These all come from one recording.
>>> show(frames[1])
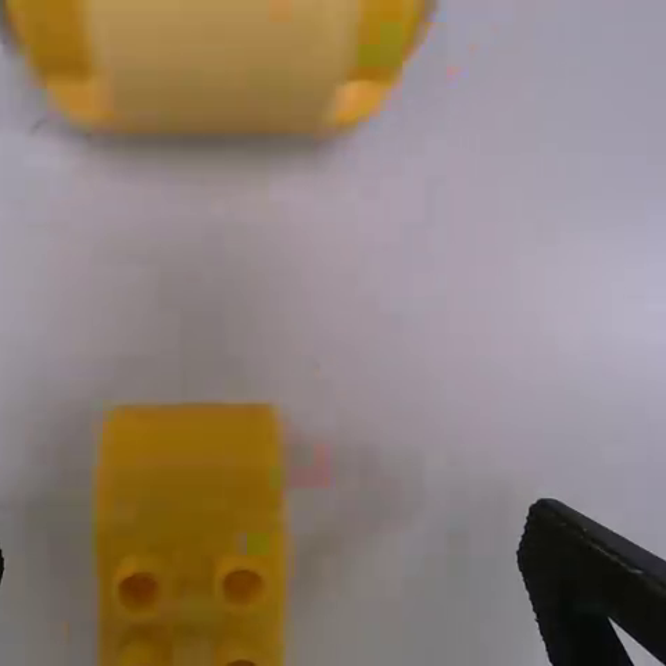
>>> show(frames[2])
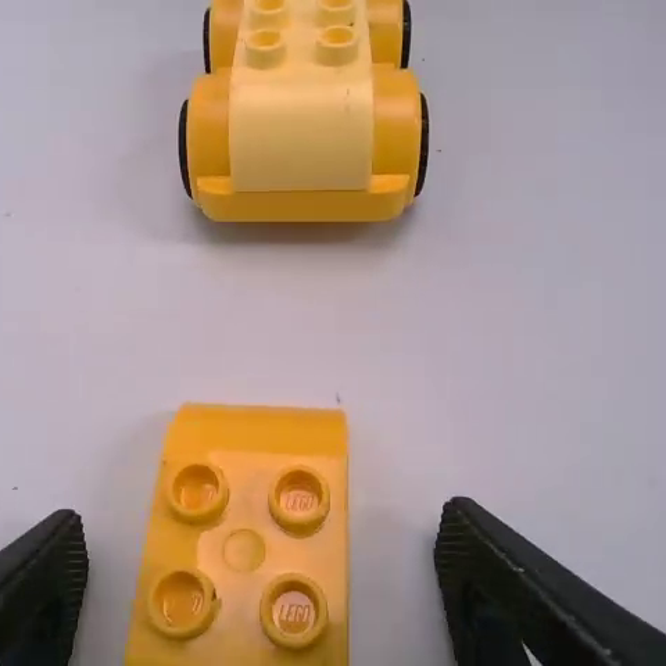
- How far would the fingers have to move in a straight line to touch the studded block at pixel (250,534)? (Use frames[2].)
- 1.2 cm
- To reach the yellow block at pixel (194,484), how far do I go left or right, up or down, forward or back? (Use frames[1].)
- left 1.0 cm; up 1.5 cm; back 0.4 cm
